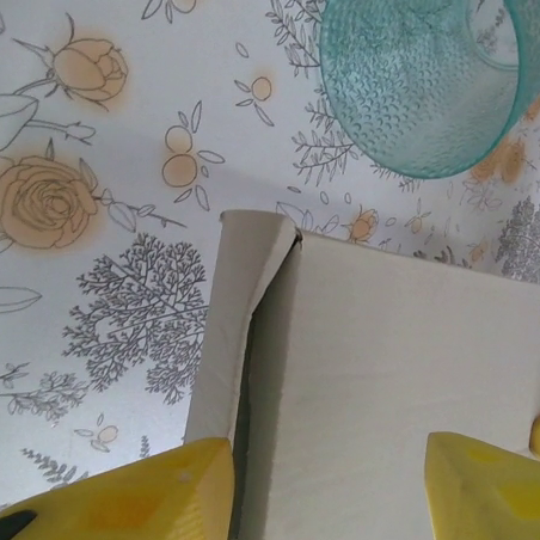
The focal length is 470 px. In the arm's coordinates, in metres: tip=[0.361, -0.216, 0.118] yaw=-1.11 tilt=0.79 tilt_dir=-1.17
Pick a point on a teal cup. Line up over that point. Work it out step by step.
Teal cup: pixel (443, 72)
Where the gripper would land: (260, 404)
Error right in the picture ~ 0.166 m
Error up in the picture ~ 0.060 m
Picture right, in the arm's axes = (cos(yaw), sin(yaw)) = (cos(-1.11), sin(-1.11)) = (0.445, -0.896)
Picture up, in the arm's axes = (-sin(yaw), cos(yaw)) = (0.896, 0.445)
Move = error right * picture right + error up * picture up = 0.166 * (0.445, -0.896) + 0.060 * (0.896, 0.445) = (0.128, -0.122) m
Goal = tip + move = (0.361, -0.216) + (0.128, -0.122) = (0.489, -0.338) m
Distance to move = sqrt(0.128**2 + (-0.122)**2) = 0.177 m
Lined up to begin with (within 0.02 m)? 0.177 >= 0.02, so no
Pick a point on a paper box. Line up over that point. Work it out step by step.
Paper box: pixel (413, 382)
Where the gripper would land: (260, 404)
Error right in the picture ~ 0.053 m
Error up in the picture ~ -0.022 m (measured in the arm's xy plane; from this camera angle, the point appears above the landing spot)
Picture right, in the arm's axes = (cos(yaw), sin(yaw)) = (cos(-1.11), sin(-1.11)) = (0.445, -0.896)
Picture up, in the arm's axes = (-sin(yaw), cos(yaw)) = (0.896, 0.445)
Move = error right * picture right + error up * picture up = 0.053 * (0.445, -0.896) + (-0.022) * (0.896, 0.445) = (0.004, -0.057) m
Goal = tip + move = (0.361, -0.216) + (0.004, -0.057) = (0.365, -0.273) m
Distance to move = sqrt(0.004**2 + (-0.057)**2) = 0.057 m
Lined up to begin with (within 0.02 m)? 0.057 >= 0.02, so no
